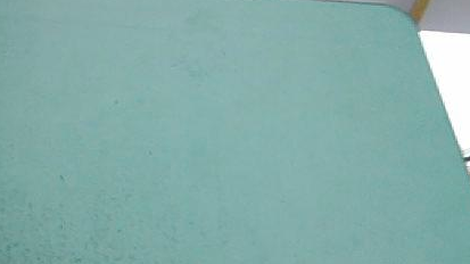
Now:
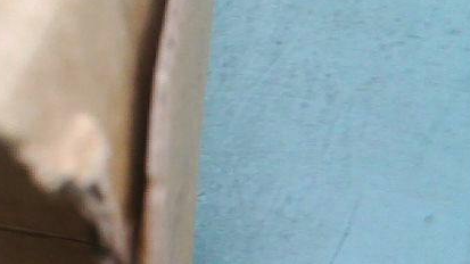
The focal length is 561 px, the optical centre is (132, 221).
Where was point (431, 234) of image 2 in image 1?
out of view
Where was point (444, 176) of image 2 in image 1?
out of view
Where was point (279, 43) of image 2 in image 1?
out of view
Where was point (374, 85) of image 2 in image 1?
out of view
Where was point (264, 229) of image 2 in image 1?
out of view
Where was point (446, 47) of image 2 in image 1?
out of view
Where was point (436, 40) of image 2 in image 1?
out of view
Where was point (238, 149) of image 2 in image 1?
out of view
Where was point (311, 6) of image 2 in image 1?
out of view
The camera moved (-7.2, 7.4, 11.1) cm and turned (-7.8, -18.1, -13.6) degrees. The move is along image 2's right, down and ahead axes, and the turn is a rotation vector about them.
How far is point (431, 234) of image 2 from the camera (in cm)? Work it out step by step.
In image 1: out of view, so can't triangulate
Depth by eye ≈ 25.8 cm
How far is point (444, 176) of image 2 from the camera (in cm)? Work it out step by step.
In image 1: out of view, so can't triangulate
Depth by eye ≈ 26.5 cm
